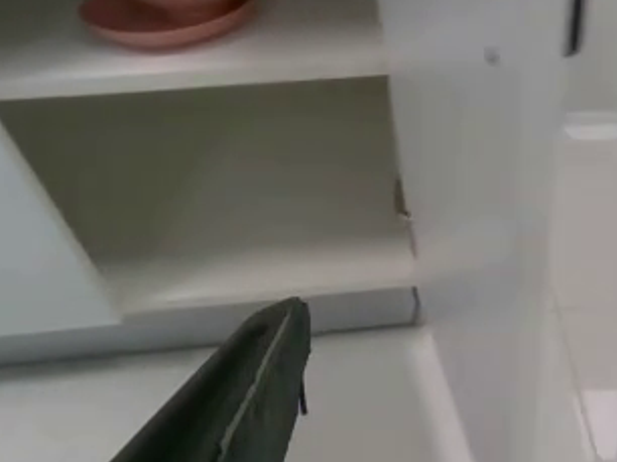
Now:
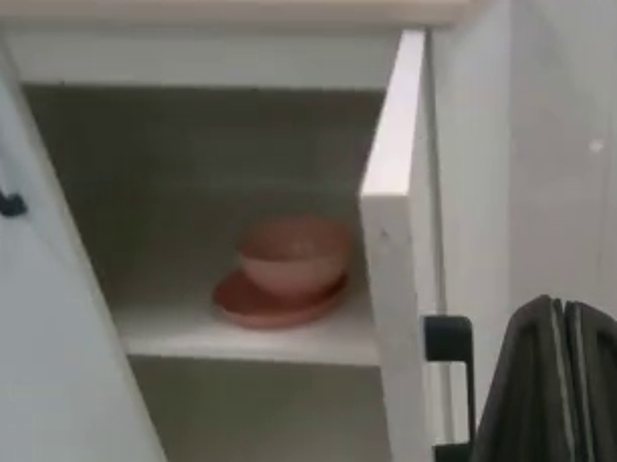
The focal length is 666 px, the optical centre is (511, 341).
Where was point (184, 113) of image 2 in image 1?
out of view
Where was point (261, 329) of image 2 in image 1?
[161, 55]
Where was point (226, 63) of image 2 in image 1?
out of view
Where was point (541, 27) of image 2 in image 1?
out of view
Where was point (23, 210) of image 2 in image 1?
out of view
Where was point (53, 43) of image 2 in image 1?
out of view
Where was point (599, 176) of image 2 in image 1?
out of view
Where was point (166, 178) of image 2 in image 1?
out of view
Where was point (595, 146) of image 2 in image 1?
out of view
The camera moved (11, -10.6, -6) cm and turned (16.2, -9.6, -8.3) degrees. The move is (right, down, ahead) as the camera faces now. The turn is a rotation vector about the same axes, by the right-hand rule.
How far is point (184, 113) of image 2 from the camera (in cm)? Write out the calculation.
In image 1: out of view, so can't triangulate
Depth by eye ≈ 107.5 cm
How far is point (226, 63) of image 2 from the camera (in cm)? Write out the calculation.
In image 1: out of view, so can't triangulate
Depth by eye ≈ 58.8 cm
